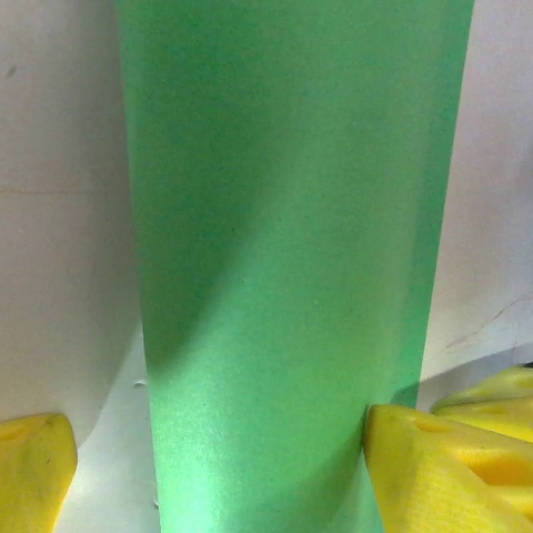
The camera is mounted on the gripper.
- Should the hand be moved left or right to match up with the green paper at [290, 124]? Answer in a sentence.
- In the photo, the green paper at [290, 124] is found to the right of the gripper.
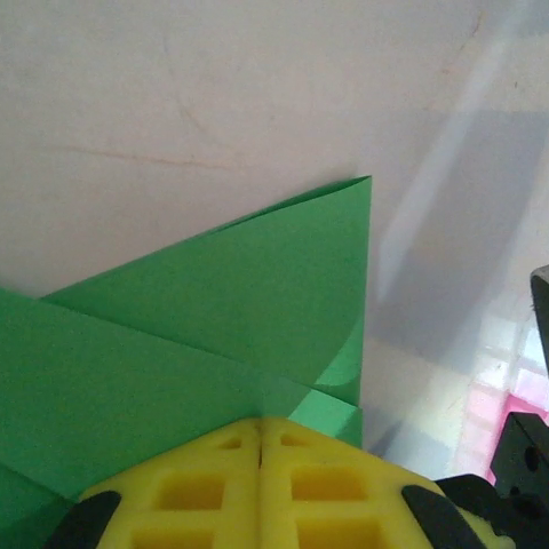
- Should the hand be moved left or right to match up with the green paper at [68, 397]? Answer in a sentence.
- In the photo, the green paper at [68, 397] is found to the left of the gripper.
